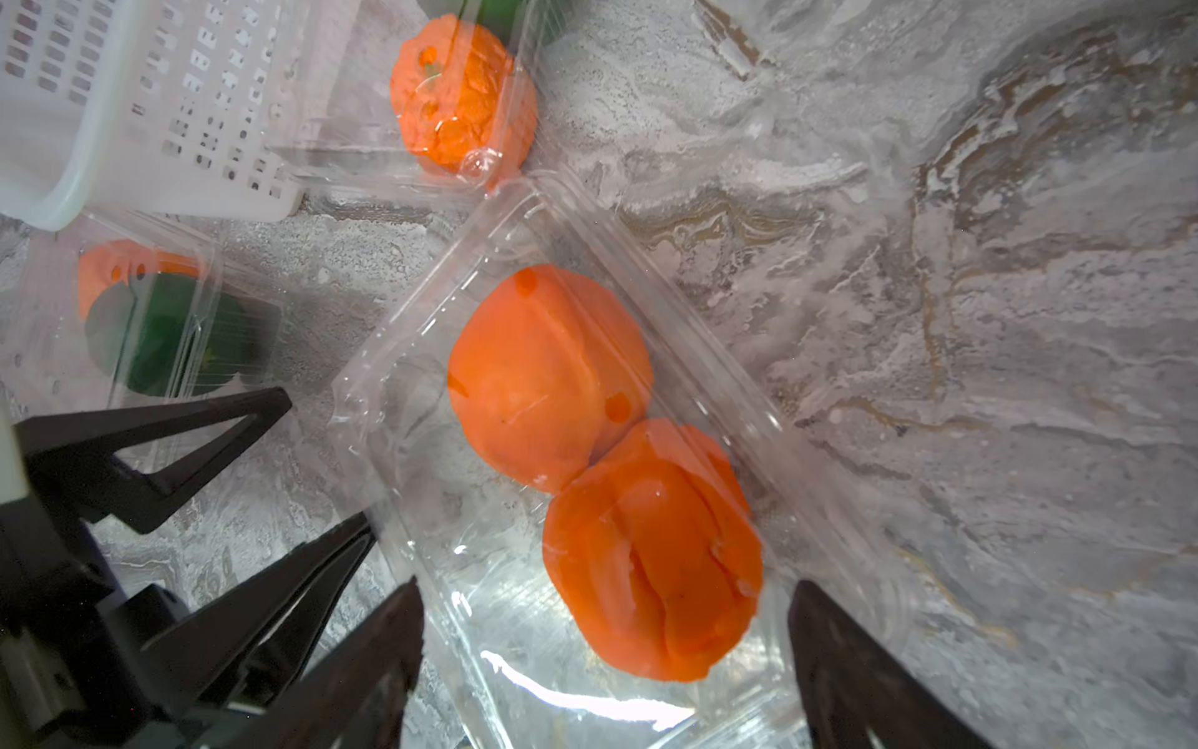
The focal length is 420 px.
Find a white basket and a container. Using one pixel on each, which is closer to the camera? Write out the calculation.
White basket: pixel (131, 82), depth ≈ 18.1 cm
Container: pixel (459, 521), depth ≈ 22.0 cm
Depths: 18.1 < 22.0
Closer to the camera: white basket
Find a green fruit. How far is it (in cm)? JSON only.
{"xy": [135, 354], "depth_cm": 21.2}
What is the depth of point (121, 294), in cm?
22.3
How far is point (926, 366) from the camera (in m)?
0.151
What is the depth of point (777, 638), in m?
0.162
